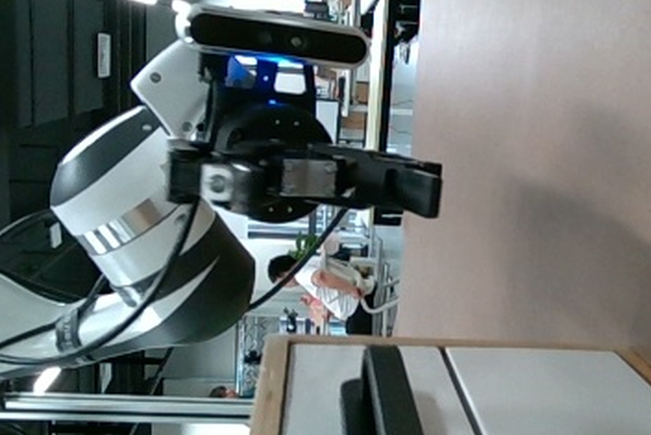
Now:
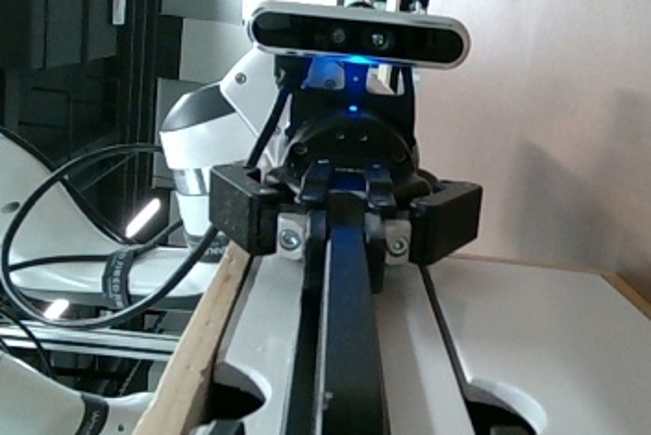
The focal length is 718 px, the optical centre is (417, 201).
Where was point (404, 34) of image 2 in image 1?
moved
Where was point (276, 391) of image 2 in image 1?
out of view
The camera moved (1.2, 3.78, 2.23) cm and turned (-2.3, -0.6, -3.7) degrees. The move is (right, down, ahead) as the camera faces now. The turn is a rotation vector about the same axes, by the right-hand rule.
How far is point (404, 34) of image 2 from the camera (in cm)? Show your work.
In image 1: it moved, so can't triangulate
Depth ≈ 34.1 cm
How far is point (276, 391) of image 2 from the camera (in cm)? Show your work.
In image 1: out of view, so can't triangulate
Depth ≈ 21.4 cm
